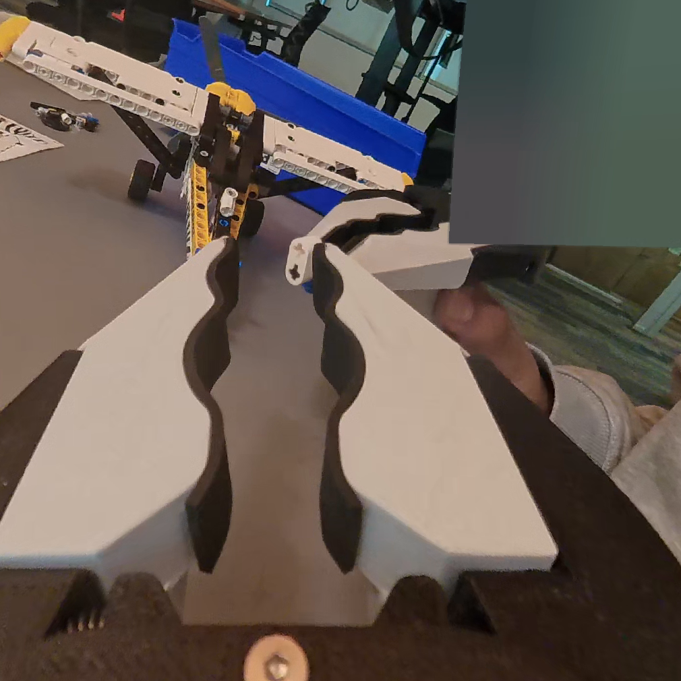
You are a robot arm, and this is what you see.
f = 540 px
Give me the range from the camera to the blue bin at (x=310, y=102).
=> Looking through the camera, the blue bin at (x=310, y=102) is about 20.2 inches away.
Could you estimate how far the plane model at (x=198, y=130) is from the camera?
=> In this image, the depth of the plane model at (x=198, y=130) is roughly 12.5 inches.
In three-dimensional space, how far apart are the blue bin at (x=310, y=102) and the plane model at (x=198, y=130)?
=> The blue bin at (x=310, y=102) and the plane model at (x=198, y=130) are 9.0 inches apart.
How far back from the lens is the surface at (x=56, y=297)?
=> From the lens, the surface at (x=56, y=297) is about 10.4 inches away.
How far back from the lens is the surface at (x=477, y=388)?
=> The picture puts the surface at (x=477, y=388) at a depth of 3.6 inches.
